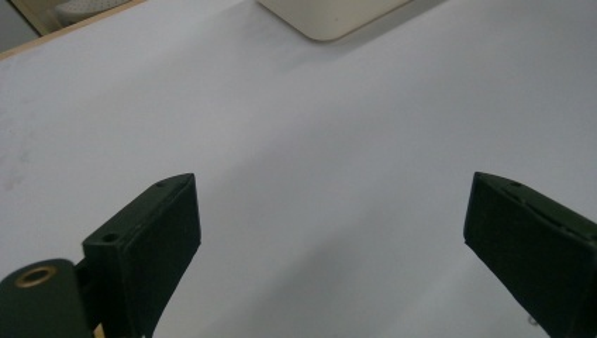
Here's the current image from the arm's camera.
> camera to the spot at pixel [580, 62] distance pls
20.6 cm
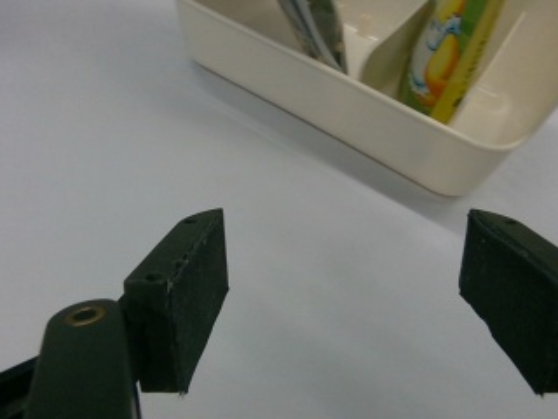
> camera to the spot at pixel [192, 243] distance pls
7.9 cm
